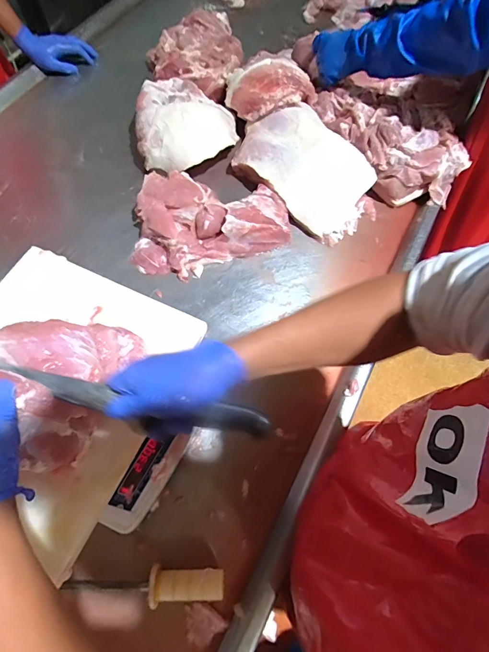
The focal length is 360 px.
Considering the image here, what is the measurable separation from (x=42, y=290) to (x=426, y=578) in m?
0.54

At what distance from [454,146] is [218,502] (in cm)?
89.2

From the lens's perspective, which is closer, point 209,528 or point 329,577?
point 329,577

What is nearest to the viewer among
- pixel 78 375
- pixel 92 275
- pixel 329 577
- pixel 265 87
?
pixel 329 577

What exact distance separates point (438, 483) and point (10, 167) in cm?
124.8

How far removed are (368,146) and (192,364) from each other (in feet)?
2.31

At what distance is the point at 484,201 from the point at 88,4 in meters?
1.70

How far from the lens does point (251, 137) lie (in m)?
0.87

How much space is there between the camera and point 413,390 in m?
1.47

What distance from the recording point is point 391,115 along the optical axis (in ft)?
2.66

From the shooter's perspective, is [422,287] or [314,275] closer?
[422,287]

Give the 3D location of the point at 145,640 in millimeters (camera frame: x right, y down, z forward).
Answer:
(-137, 437, 500)

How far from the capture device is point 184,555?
1.795 feet

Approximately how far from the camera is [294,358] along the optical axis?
353 millimetres

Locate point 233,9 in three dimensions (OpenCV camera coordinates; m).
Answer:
(-0.035, -0.998, 1.135)

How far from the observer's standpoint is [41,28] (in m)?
1.66

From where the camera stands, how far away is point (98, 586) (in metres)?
0.53

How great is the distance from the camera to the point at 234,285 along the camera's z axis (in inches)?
28.98

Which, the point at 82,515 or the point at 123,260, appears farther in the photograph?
the point at 123,260

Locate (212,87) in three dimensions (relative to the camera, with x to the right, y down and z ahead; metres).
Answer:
(-0.081, -0.604, 0.913)

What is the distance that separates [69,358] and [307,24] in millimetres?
1257

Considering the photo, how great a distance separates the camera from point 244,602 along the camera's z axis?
0.52 meters

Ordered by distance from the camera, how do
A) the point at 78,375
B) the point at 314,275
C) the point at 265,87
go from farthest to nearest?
1. the point at 265,87
2. the point at 314,275
3. the point at 78,375
